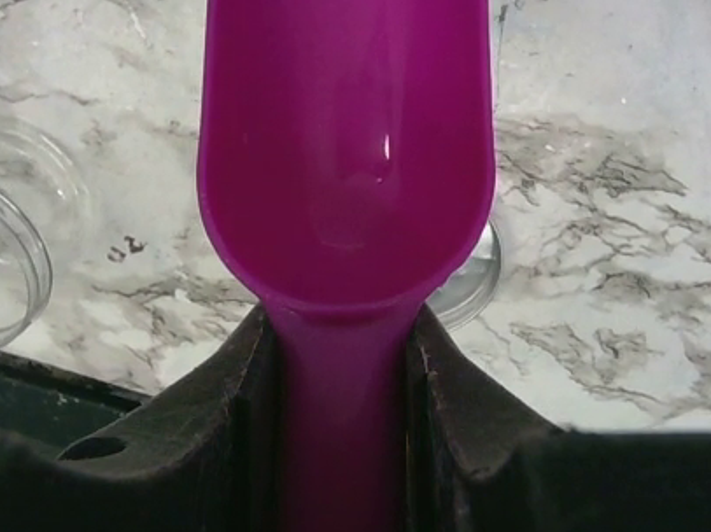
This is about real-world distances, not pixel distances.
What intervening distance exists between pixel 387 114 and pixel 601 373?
0.245 meters

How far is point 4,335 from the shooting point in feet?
0.960

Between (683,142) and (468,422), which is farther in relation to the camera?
(683,142)

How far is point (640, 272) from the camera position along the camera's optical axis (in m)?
0.310

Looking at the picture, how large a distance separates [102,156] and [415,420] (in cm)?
24.5

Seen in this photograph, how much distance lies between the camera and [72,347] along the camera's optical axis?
367mm

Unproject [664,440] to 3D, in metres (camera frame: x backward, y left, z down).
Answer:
(-0.034, -0.016, 0.009)

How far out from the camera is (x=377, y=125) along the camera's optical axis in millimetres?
147

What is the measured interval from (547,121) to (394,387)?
0.186m

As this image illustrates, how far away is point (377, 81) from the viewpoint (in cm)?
15.0

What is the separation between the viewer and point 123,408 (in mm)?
392

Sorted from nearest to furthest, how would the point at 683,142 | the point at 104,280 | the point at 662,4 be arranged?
the point at 662,4
the point at 683,142
the point at 104,280

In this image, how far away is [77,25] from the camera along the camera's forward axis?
271 mm

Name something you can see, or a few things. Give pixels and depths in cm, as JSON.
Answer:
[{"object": "purple scoop", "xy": [349, 60], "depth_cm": 15.1}]

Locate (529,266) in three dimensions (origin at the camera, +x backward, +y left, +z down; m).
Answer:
(-0.313, -0.080, 0.000)

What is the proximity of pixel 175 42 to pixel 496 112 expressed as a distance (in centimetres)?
13.2

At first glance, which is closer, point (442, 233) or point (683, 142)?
point (442, 233)

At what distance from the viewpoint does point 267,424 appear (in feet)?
0.346
